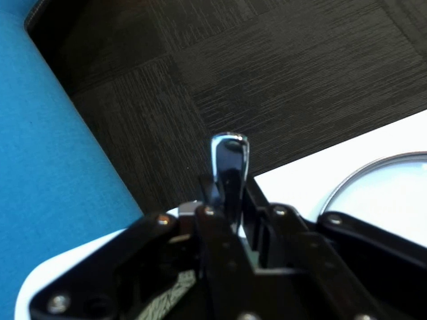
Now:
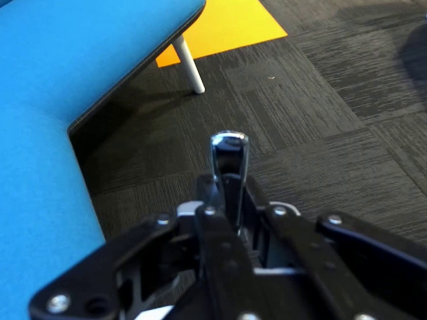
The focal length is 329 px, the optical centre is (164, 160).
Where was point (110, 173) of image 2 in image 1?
[83, 69]
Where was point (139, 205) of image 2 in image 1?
[121, 99]
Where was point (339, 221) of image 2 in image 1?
on the gripper
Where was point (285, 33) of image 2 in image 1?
out of view
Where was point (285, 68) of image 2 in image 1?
out of view
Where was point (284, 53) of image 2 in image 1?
out of view
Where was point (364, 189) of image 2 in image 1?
[351, 46]
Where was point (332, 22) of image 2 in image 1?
out of view
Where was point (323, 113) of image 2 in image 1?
out of view
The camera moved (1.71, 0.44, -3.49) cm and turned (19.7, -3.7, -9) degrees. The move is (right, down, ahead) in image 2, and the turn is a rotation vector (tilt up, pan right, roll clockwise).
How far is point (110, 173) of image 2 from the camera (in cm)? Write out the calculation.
Same point in image 1: (83, 69)
Lens distortion: small
With the camera's turn undone = (83, 69) rotated by (-19.7, 3.7, 9) degrees = (114, 175)
Disparity in x = 114 − 110 = 4 px, too small to triangulate
Depth by eye ≈ 113.8 cm
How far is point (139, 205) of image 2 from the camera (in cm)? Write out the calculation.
Same point in image 1: (121, 99)
Lens distortion: small
With the camera's turn undone = (121, 99) rotated by (-19.7, 3.7, 9) degrees = (144, 209)
Disparity in x = 144 − 139 = 5 px, too small to triangulate
Depth by eye ≈ 104.0 cm
